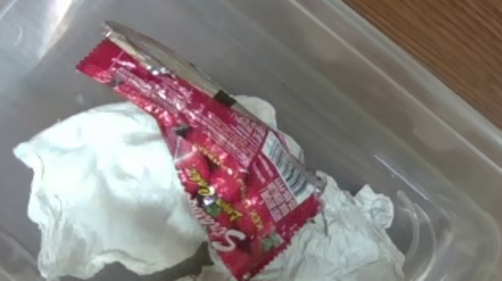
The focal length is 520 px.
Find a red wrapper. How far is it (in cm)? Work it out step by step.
Location: (251, 189)
Opposite edges: (112, 26), (287, 244)
Apparent size = sqrt((287 - 112)^2 + (244 - 26)^2) = 280 px
Real size ≈ 13.0 cm
Distance = focal length * real size / apparent size = 520 * 13.0 / 280 = 24.1 cm
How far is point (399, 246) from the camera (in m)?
0.284
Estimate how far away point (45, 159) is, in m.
0.268
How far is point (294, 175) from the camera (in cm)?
24.0
